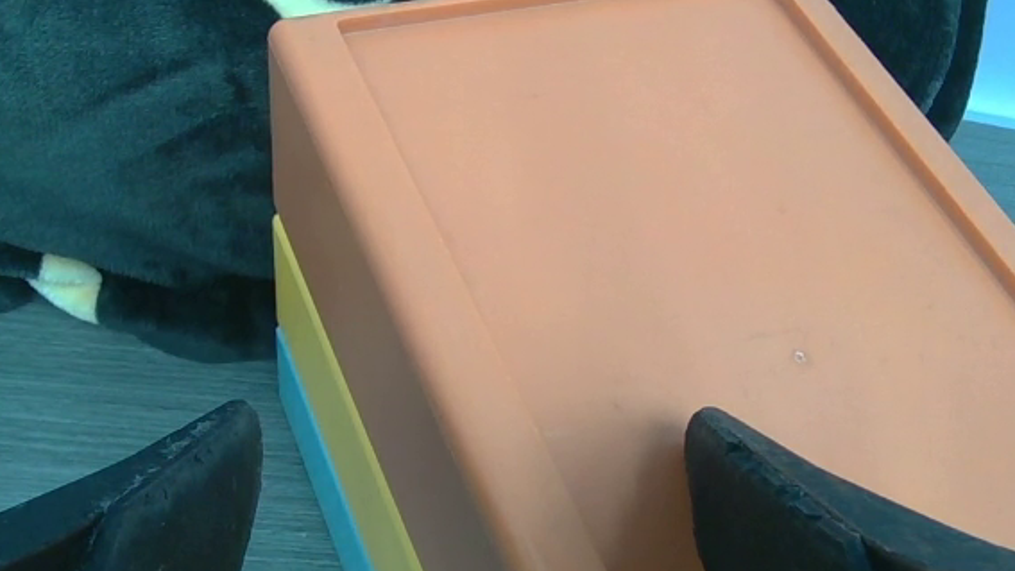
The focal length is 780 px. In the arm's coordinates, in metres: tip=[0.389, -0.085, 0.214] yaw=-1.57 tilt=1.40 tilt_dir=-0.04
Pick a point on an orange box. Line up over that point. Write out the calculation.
Orange box: pixel (638, 217)
Where the gripper would land: (464, 426)
Gap right in the image ≈ 0.037 m
Gap up in the image ≈ 0.050 m
Image right, in the arm's axes = (cos(yaw), sin(yaw)) = (cos(-1.57), sin(-1.57)) = (0.001, -1.000)
Image up, in the arm's axes = (-sin(yaw), cos(yaw)) = (1.000, 0.001)
Move = gap right · image right + gap up · image up = 0.037 · (0.001, -1.000) + 0.050 · (1.000, 0.001) = (0.050, -0.037) m
New position = tip + move = (0.389, -0.085) + (0.050, -0.037) = (0.439, -0.122) m
Distance to move = √(0.050² + (-0.037)²) = 0.062 m
Lined up before moving (within 0.02 m)? 0.062 ≥ 0.02, so no
